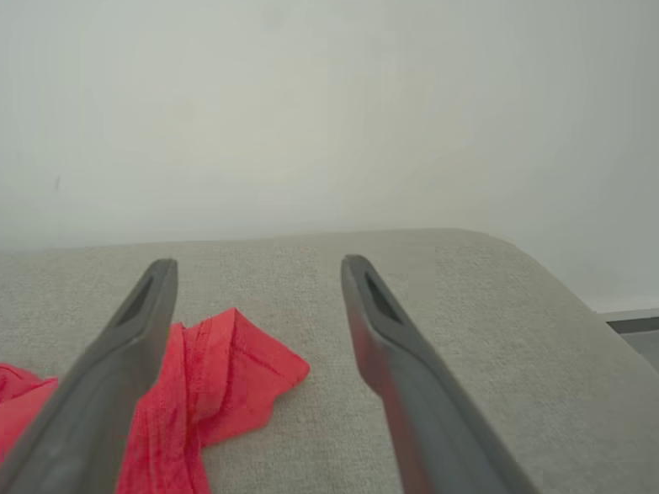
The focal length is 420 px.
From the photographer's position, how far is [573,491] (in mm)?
209

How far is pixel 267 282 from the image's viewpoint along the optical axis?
0.33m

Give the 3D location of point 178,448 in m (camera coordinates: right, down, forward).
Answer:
(-0.068, 0.091, 0.177)

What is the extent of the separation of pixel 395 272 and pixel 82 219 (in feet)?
1.34

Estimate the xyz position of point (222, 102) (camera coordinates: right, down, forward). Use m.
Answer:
(-0.125, -0.170, 0.479)

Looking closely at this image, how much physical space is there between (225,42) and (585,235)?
0.60 m

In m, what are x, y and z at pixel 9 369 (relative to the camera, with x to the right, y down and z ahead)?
(-0.178, 0.069, 0.206)

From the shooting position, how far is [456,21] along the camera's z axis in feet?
1.61

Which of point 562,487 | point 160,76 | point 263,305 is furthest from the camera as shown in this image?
point 160,76

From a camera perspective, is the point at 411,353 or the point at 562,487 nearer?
the point at 411,353

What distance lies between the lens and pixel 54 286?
30.1cm

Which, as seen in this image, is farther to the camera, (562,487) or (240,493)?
(562,487)

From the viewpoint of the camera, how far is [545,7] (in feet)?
1.66

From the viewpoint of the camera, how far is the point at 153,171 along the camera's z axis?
1.636 ft

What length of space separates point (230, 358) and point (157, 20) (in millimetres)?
389

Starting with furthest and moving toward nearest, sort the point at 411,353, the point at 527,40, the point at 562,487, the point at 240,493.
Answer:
the point at 527,40 → the point at 562,487 → the point at 240,493 → the point at 411,353

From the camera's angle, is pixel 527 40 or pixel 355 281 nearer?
pixel 355 281

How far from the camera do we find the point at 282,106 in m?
0.50

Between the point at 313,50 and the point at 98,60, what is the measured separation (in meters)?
0.24

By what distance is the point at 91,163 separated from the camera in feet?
1.56

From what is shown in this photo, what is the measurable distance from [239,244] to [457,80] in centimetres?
34.0

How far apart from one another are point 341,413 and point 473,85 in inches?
17.89

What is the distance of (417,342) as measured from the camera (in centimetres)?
8.4
